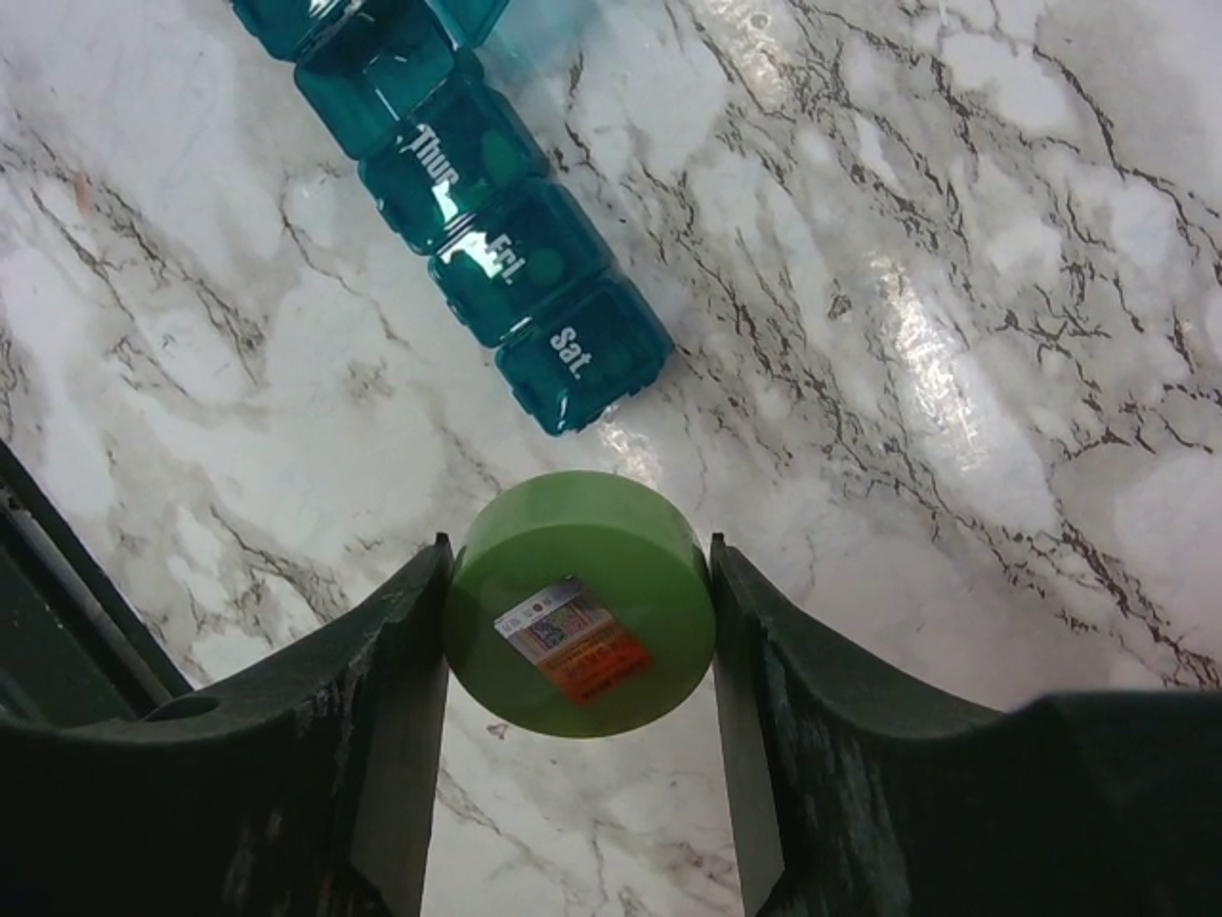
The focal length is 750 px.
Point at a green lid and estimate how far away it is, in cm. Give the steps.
Pixel: (579, 610)
Edge pixels: (447, 604), (711, 604)
Span in the image = 711 - 447 = 264 px
Physical span ~ 4.3 cm
Distance = focal length * physical span / span in the image = 750 * 4.3 / 264 = 12.2 cm
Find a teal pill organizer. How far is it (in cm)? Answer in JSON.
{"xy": [455, 172], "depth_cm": 18.2}
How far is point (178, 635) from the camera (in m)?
0.282
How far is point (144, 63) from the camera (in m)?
0.212
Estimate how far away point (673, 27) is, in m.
0.184
